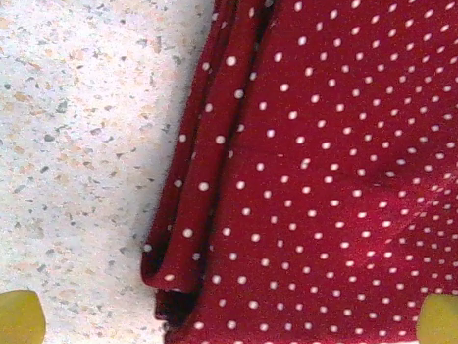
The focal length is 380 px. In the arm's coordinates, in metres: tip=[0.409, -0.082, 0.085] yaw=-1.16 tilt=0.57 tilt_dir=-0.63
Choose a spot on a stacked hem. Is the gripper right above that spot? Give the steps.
Stacked hem: pixel (179, 262)
Where the gripper would land: (147, 231)
Error right in the picture ≈ 0.007 m
Error up in the picture ≈ -0.009 m
Picture right, in the arm's axes = (cos(yaw), sin(yaw)) = (cos(-1.16), sin(-1.16)) = (0.399, -0.917)
Picture up, in the arm's axes = (-sin(yaw), cos(yaw)) = (0.917, 0.399)
Move = error right · picture right + error up · picture up = 0.007 · (0.399, -0.917) + (-0.009) · (0.917, 0.399) = (-0.005, -0.010) m
Target = tip + move = (0.409, -0.082) + (-0.005, -0.010) = (0.404, -0.092) m
Distance to move = √((-0.005)² + (-0.010)²) = 0.011 m
Lined up (within 0.02 m)? 0.011 < 0.02, so yes
